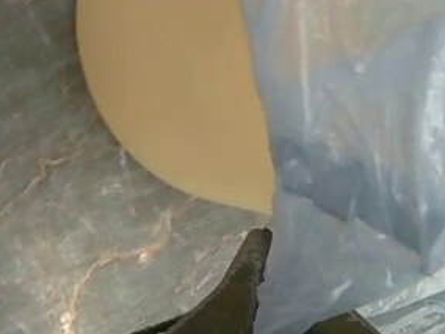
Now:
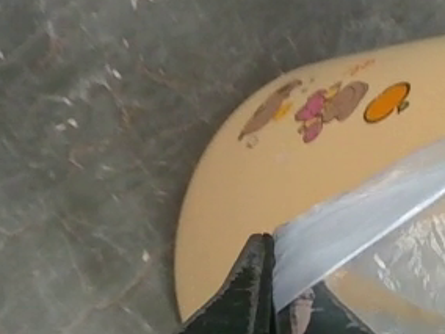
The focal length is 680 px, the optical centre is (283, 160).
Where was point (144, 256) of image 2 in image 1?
out of view
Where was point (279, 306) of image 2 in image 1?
on the gripper
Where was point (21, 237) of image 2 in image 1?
out of view
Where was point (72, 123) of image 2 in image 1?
out of view
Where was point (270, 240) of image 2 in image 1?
on the gripper
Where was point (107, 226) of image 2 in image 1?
out of view
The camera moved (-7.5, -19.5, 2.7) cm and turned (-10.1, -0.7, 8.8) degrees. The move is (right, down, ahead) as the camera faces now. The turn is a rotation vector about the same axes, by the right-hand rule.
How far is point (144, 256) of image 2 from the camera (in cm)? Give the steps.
Match in image 1: out of view, so can't triangulate
Estimated depth ≈ 33.4 cm
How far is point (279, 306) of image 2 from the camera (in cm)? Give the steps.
Match in image 1: it moves with the camera, so can't triangulate
Estimated depth ≈ 10.2 cm
